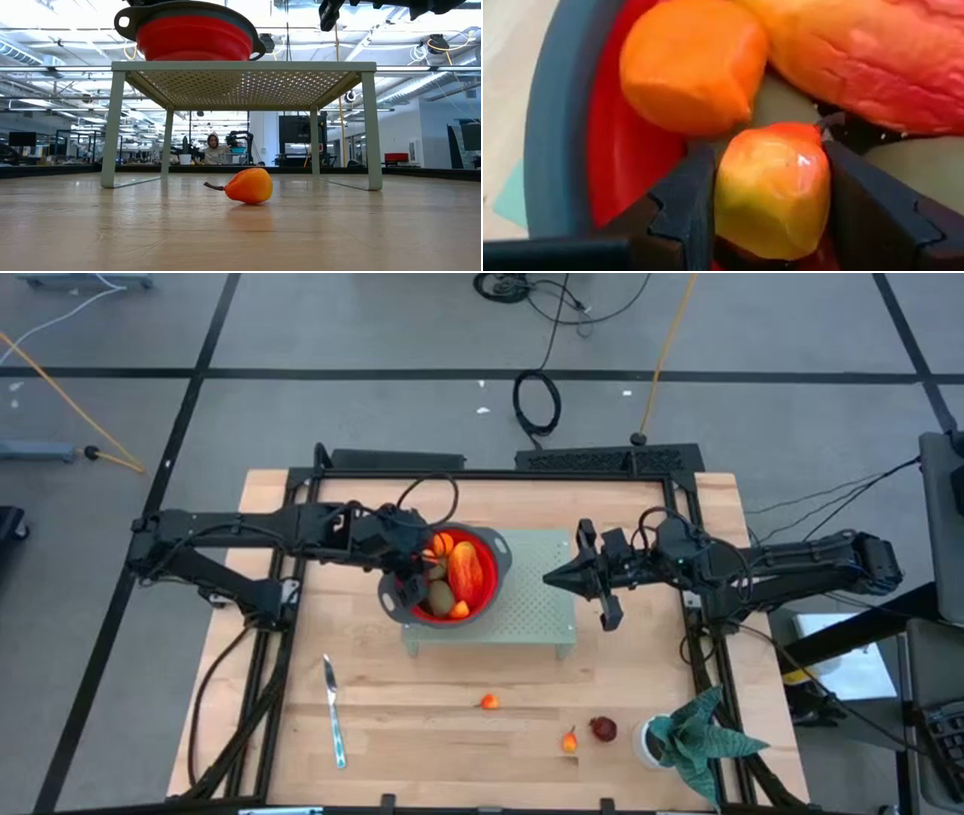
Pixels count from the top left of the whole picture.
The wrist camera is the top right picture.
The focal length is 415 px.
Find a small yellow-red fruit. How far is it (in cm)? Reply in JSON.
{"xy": [771, 188], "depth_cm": 8.7}
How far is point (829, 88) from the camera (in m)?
0.128
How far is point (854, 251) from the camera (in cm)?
8.2
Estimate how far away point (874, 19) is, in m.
0.119
